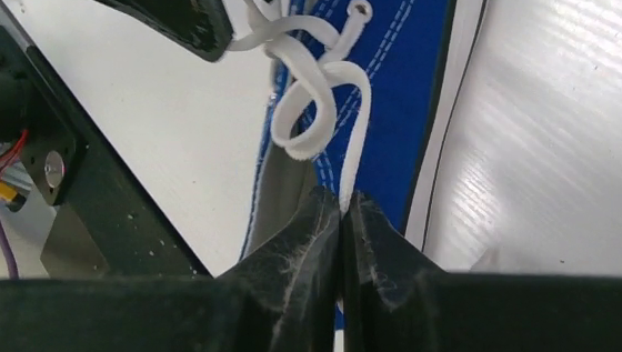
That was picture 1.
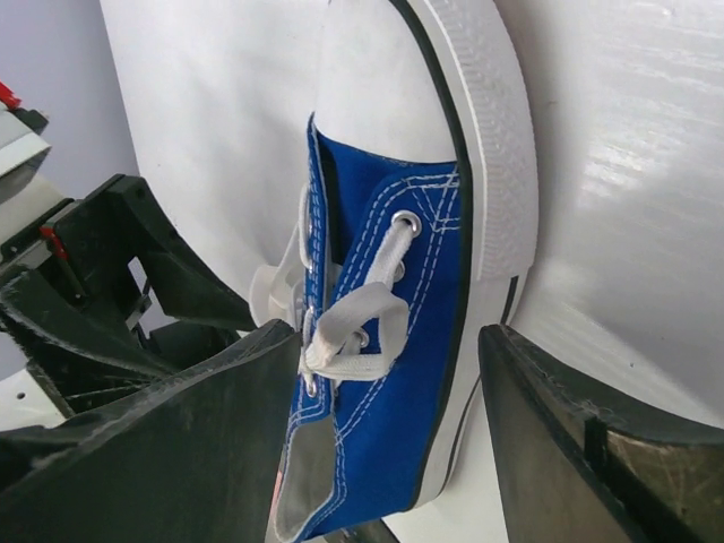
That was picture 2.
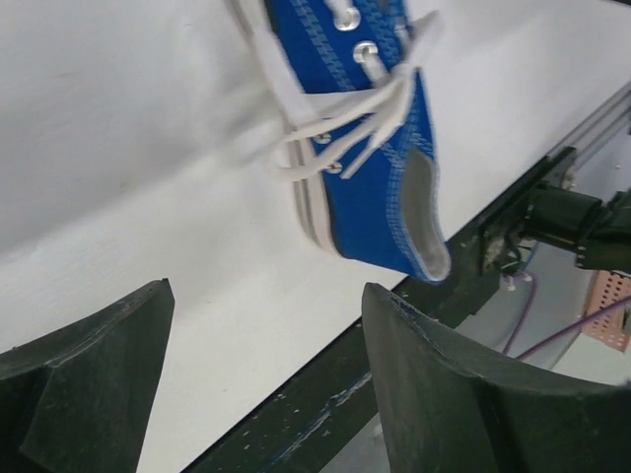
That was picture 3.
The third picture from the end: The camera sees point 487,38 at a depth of 19.8 cm.
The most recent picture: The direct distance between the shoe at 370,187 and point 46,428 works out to 17.6 cm.
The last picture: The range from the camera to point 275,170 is 24.1 cm.
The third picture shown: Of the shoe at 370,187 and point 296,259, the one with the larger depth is point 296,259.
